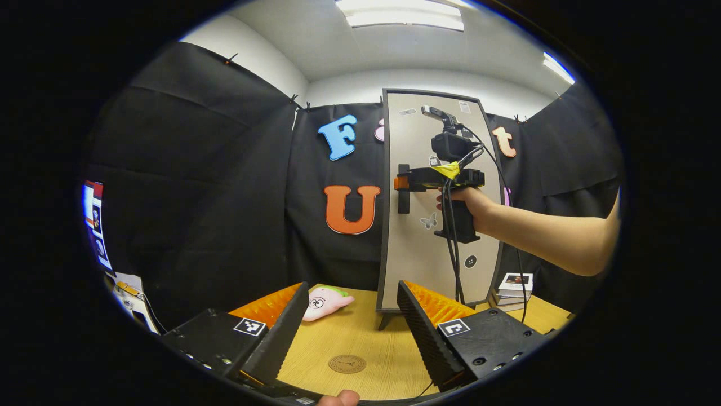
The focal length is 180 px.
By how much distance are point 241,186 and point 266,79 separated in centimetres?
126.3

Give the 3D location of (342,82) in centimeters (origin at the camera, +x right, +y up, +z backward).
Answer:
(-17.9, 154.6, -158.2)

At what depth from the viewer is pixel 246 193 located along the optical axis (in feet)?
2.56

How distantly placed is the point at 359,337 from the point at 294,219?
760 mm

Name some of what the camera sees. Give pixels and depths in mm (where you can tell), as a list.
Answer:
- handle (403, 189)
- round coaster (347, 363)
- pink plush toy (325, 301): 541 mm

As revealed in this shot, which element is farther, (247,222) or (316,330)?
(247,222)

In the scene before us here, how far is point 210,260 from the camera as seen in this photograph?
596mm

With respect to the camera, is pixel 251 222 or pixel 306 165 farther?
pixel 306 165

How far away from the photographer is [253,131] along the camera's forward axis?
2.539 feet

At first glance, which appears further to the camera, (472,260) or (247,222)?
(247,222)

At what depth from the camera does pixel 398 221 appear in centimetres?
46.6

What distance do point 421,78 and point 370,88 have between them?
1.882 ft

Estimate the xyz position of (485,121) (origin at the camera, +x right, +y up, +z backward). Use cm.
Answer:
(44.3, 32.7, -44.8)

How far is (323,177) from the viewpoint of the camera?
1011 millimetres

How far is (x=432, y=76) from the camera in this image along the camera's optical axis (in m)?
1.35

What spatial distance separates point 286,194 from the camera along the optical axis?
39.14 inches

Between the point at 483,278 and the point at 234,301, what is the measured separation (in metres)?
1.10

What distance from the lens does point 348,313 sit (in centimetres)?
58.5
